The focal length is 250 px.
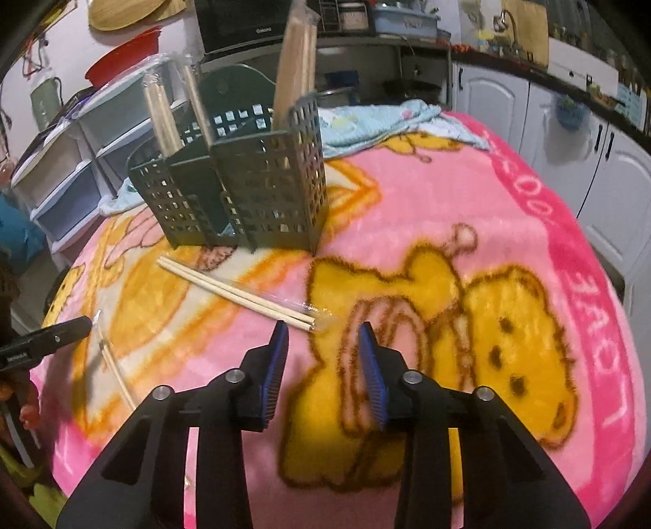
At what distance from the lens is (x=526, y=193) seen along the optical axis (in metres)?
0.227

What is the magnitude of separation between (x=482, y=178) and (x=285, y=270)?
0.263 metres

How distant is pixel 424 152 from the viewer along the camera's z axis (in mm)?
311

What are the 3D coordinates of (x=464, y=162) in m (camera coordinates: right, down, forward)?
(0.194, -0.145, 0.282)

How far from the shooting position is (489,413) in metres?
0.056

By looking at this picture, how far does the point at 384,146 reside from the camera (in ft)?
1.093

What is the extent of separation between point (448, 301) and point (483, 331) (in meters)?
0.035

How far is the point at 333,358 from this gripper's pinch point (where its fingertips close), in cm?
2.9

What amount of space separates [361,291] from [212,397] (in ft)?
0.433

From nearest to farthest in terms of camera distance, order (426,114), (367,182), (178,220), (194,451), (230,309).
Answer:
1. (194,451)
2. (230,309)
3. (178,220)
4. (367,182)
5. (426,114)

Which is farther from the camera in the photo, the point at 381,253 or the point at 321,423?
the point at 381,253

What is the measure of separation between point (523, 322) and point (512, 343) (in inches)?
0.84

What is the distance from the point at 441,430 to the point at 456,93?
1459 millimetres

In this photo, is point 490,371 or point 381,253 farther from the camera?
point 381,253

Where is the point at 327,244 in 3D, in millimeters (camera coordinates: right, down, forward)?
(3, -20, 213)

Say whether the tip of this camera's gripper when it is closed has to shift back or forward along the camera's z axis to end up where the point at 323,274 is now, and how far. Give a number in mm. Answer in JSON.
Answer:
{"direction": "forward", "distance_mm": 64}

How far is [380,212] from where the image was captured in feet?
0.761

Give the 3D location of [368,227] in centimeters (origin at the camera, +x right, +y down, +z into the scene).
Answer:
(4.1, -3.6, 21.9)

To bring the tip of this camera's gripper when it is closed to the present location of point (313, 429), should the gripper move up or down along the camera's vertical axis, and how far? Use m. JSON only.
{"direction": "down", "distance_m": 0.056}

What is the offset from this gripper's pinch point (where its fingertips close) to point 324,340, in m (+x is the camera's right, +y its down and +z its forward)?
(-0.001, 0.011, 0.029)

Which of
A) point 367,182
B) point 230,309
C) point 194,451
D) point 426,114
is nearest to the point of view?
point 194,451

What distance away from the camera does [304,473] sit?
10.3cm

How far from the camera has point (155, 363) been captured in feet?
0.518

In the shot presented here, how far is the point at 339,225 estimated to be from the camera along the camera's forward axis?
0.227 m

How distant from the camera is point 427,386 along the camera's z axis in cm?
7.1

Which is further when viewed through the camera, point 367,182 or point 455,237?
point 367,182

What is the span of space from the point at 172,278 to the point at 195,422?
19.1cm
